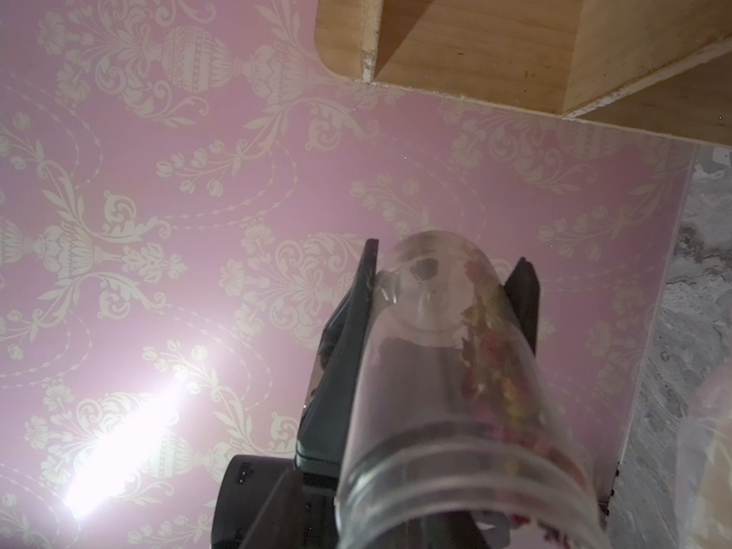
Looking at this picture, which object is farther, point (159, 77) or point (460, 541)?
point (159, 77)

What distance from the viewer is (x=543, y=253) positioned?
24.25 inches

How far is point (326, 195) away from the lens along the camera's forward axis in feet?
1.959

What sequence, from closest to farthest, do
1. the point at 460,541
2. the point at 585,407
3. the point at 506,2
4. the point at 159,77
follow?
the point at 460,541, the point at 506,2, the point at 159,77, the point at 585,407

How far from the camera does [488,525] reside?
77 millimetres

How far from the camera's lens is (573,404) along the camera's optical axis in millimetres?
661

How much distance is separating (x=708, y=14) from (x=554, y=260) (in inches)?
15.34

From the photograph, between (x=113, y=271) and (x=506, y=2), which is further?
(x=113, y=271)

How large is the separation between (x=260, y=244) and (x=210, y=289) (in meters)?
0.099

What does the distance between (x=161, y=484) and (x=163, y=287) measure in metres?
0.306

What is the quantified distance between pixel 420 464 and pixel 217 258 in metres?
0.584

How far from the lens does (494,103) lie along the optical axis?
43.2 centimetres

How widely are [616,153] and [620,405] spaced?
0.348m

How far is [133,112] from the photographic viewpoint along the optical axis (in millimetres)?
572

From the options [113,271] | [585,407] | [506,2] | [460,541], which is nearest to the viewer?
[460,541]

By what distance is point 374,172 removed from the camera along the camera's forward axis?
1.940 ft

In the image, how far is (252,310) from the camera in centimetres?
63.0

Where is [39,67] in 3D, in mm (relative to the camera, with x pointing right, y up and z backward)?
(-451, 267, -558)

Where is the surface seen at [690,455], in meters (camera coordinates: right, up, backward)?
(0.129, -0.067, -0.172)

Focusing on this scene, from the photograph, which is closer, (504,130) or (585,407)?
(504,130)

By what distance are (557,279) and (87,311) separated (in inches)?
27.69

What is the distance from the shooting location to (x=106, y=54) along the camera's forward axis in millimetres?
556

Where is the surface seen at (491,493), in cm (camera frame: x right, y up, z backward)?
(2.1, -3.5, -7.3)
